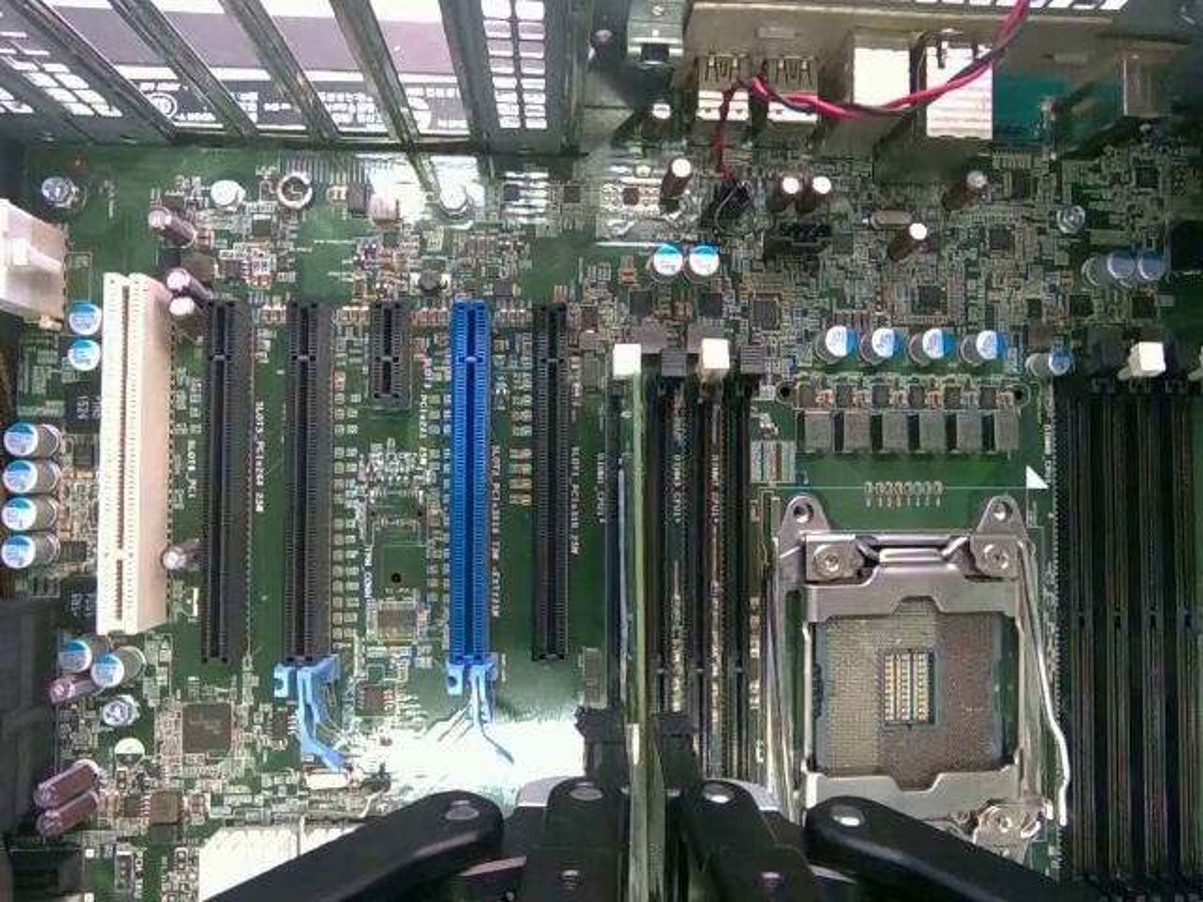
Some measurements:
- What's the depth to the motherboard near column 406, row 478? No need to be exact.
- 0.19 meters
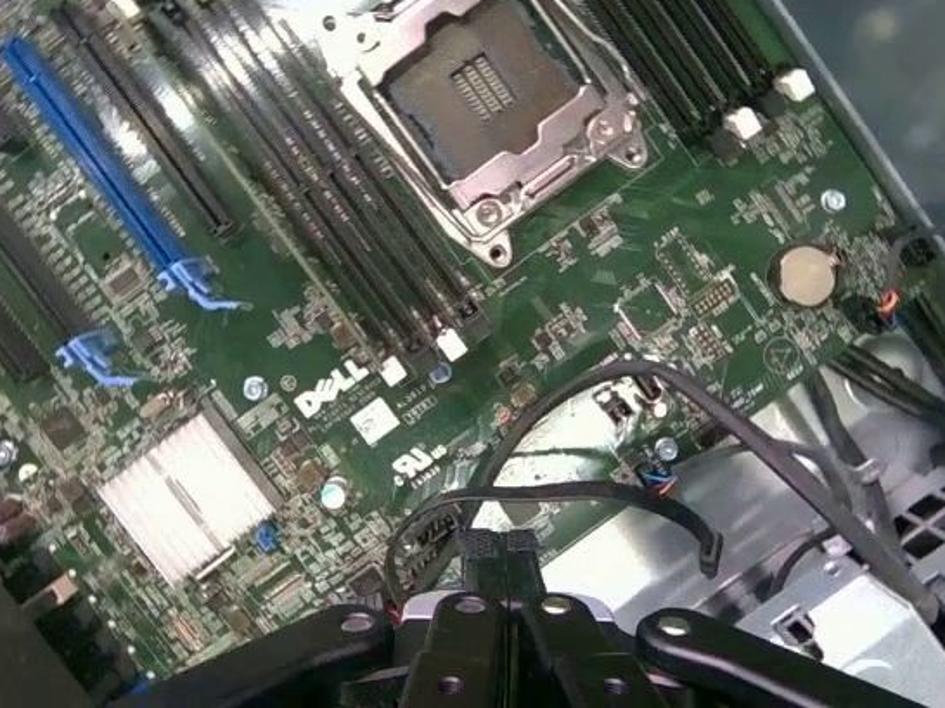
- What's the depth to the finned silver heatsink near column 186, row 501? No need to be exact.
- 0.22 meters
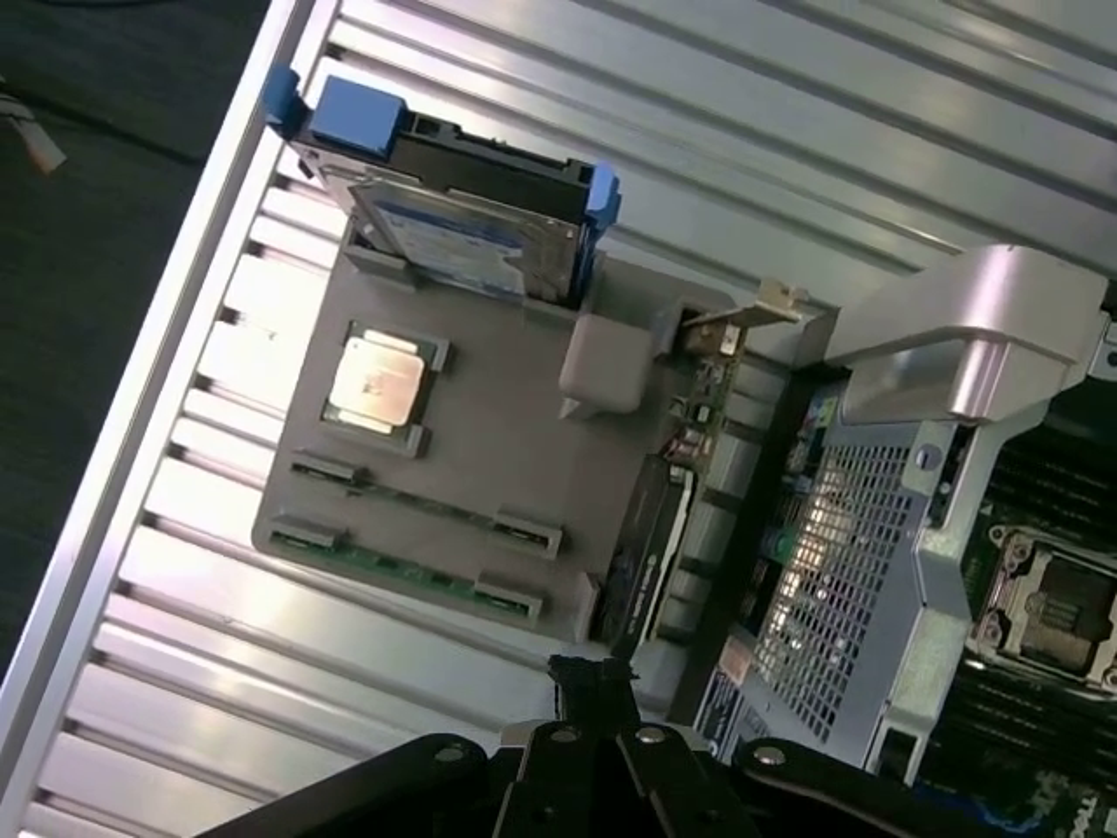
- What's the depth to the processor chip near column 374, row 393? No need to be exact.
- 0.36 meters
